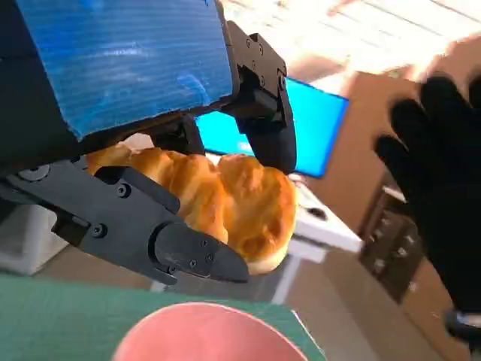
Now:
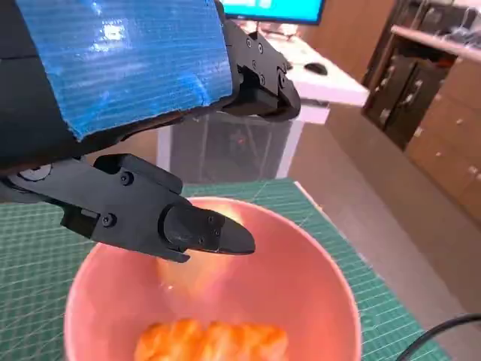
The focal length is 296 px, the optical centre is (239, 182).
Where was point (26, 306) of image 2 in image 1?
out of view
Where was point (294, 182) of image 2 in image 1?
[290, 310]
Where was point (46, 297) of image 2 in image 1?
out of view
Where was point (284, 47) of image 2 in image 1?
hidden
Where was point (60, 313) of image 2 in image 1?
out of view
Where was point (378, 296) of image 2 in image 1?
out of view
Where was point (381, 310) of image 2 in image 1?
out of view
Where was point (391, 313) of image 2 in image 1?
out of view
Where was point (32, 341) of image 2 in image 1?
out of view
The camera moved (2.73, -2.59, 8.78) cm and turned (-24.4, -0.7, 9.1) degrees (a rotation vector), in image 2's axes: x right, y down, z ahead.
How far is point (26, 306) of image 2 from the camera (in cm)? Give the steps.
Match in image 1: out of view, so can't triangulate
Estimated depth ≈ 26.0 cm
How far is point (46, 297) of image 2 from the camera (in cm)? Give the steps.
Match in image 1: out of view, so can't triangulate
Estimated depth ≈ 27.0 cm
